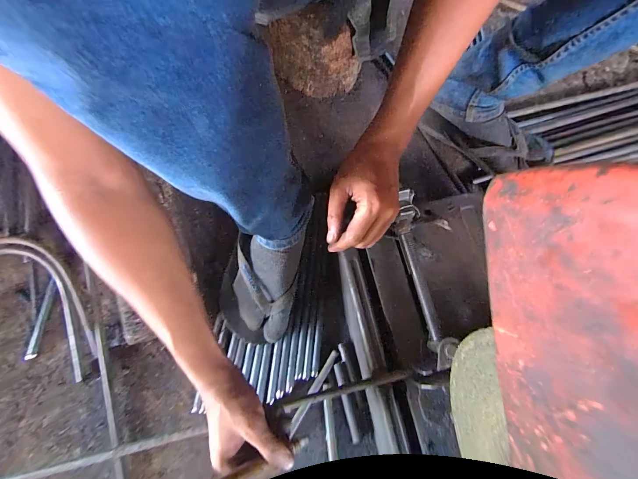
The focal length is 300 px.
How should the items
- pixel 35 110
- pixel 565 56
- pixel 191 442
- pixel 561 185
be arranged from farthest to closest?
pixel 191 442, pixel 565 56, pixel 35 110, pixel 561 185

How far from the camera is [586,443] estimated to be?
9.3 cm

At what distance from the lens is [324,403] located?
1.459 feet

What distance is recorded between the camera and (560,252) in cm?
9.4

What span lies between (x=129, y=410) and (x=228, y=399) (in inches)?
10.13

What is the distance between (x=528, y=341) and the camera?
0.11 metres

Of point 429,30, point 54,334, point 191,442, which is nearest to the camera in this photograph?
point 429,30

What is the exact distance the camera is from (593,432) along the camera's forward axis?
90mm

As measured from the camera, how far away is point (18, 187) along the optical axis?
1.673 feet

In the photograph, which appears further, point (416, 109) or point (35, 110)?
point (416, 109)

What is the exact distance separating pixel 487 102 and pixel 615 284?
488mm

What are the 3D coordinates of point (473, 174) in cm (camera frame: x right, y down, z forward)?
(28.5, -12.0, 54.7)

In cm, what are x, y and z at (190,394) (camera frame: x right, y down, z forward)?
(-19.8, 23.9, 45.6)

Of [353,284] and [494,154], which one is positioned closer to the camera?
[353,284]

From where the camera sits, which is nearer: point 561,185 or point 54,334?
point 561,185

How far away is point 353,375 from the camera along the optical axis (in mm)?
447

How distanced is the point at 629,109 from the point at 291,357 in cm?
86.9

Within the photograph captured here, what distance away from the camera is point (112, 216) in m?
0.27

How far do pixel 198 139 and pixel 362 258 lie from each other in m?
0.32

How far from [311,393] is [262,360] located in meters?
0.09

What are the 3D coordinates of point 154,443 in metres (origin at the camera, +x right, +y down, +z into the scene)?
(-0.209, 0.260, 0.376)

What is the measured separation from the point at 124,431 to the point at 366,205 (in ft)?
1.56

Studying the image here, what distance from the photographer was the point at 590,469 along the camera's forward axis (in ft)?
0.30
